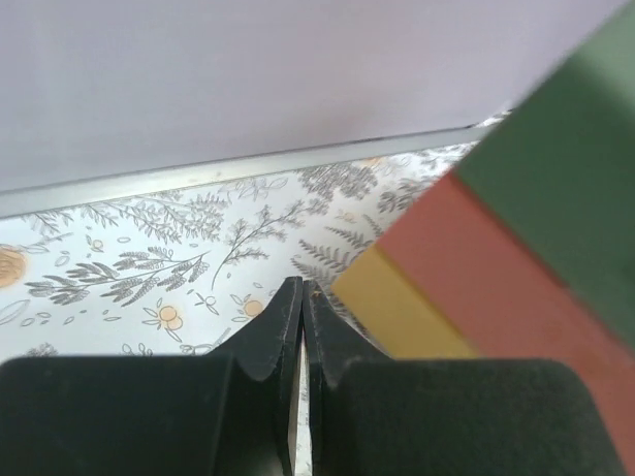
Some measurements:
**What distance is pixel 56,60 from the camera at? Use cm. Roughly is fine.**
22 cm

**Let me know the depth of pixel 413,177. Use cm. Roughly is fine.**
42 cm

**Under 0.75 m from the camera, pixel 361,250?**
Yes

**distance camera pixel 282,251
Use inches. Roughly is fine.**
13 in

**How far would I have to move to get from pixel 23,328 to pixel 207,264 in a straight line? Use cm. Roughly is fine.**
12 cm

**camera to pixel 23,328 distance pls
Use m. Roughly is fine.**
0.23 m

